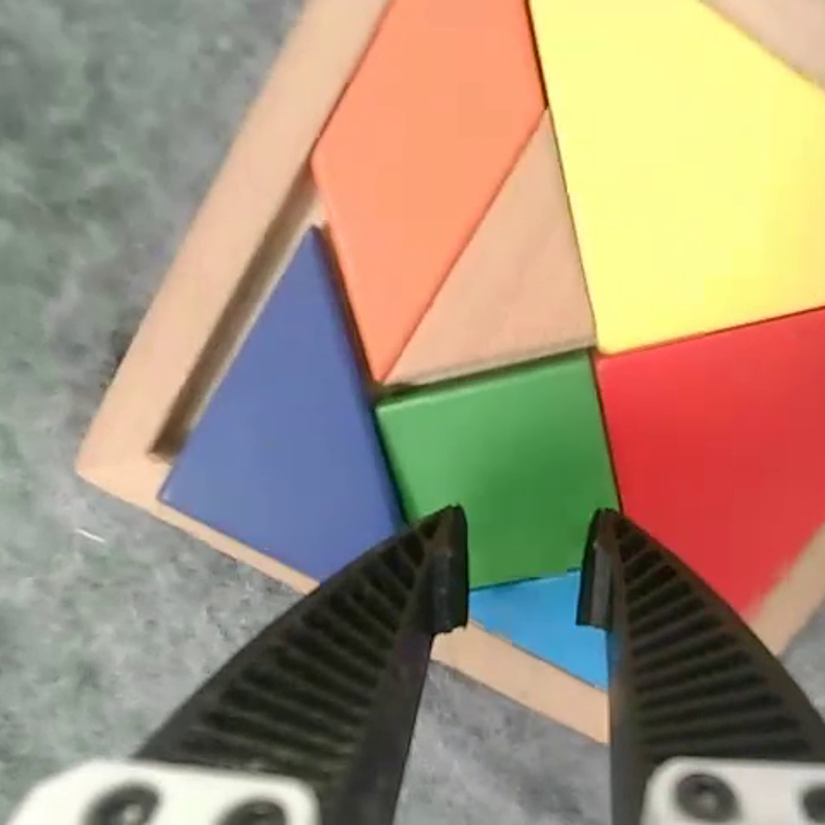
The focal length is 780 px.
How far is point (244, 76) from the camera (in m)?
0.12
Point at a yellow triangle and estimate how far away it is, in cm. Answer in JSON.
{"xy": [736, 198], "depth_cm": 11.7}
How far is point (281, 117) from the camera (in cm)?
11.5
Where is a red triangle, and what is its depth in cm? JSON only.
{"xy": [743, 430], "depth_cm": 12.8}
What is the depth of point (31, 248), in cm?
12.5
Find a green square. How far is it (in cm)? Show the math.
Location: (506, 446)
Opposite edges: (403, 501), (608, 454)
Span in the image = √((608 − 403)² + (501 − 454)²) = 210 px
True span ≈ 3.5 cm
Distance from the camera = focal length × true span ÷ span in the image = 780 × 3.5 ÷ 210 = 13.0 cm
